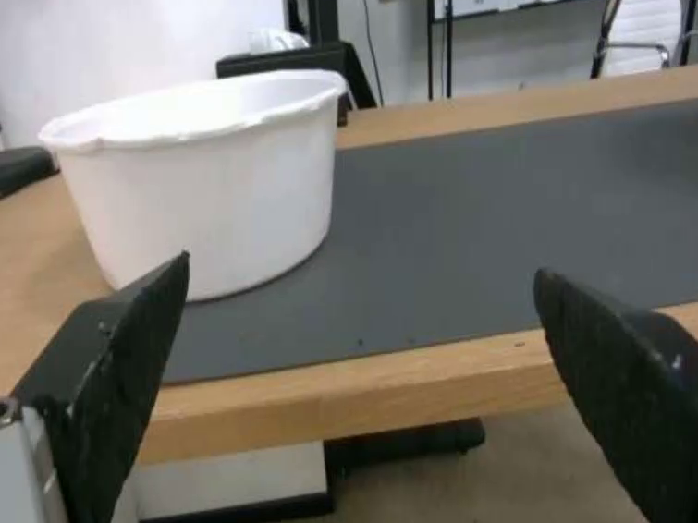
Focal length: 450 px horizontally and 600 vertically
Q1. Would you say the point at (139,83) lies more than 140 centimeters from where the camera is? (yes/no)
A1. No

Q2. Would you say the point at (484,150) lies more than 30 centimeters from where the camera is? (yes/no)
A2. Yes

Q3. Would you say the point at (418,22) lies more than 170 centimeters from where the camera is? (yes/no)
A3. Yes

